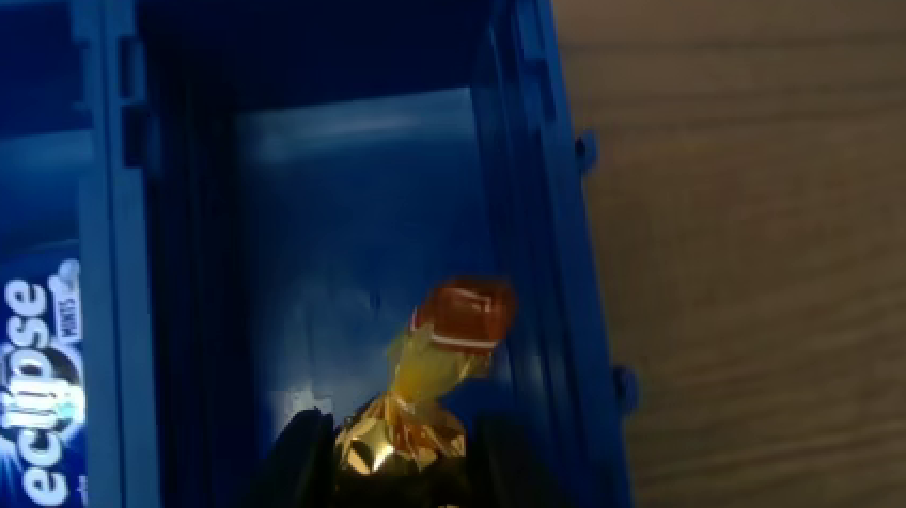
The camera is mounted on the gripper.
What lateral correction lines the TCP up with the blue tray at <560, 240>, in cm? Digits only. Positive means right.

2.9

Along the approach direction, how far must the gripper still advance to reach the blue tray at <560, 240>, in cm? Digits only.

5.2

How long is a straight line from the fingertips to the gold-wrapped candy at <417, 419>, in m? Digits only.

0.009

